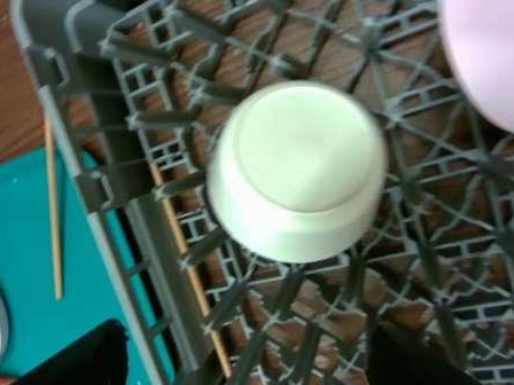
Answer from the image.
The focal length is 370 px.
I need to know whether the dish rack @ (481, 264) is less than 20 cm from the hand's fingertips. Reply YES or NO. NO
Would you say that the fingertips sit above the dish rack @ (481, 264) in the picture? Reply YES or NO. NO.
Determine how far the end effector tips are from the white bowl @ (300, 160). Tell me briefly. I'd put it at 13 cm.
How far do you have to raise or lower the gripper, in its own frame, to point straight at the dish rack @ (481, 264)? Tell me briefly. Move the gripper 8 cm down.
